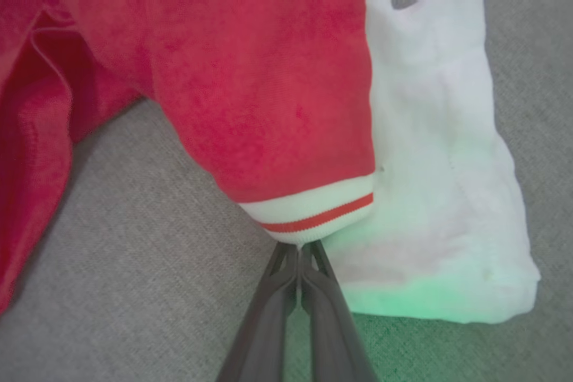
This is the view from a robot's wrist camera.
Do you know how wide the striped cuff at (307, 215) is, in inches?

Approximately 0.7in

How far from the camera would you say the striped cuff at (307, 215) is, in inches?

Approximately 3.3in

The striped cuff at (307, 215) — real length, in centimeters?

Approximately 4.1cm

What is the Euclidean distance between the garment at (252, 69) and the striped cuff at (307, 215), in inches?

Approximately 1.8in

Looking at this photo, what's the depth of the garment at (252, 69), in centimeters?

Approximately 7.6cm

